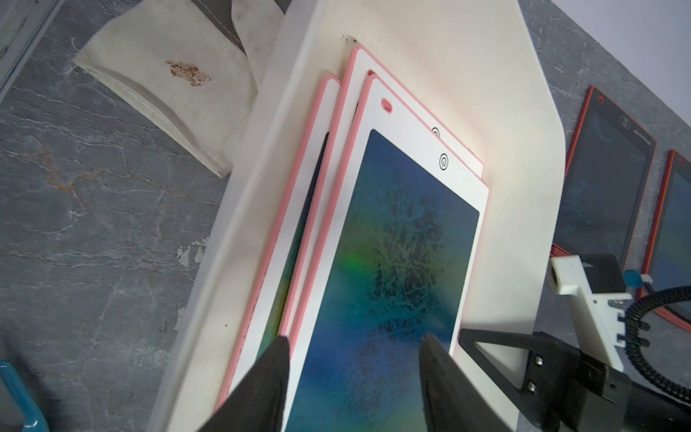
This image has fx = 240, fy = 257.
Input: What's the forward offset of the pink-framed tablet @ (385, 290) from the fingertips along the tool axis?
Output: about 6.6 cm
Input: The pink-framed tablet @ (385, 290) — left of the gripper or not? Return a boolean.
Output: false
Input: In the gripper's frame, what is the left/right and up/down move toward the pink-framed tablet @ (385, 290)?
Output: 2.6 cm to the right, 3.3 cm down
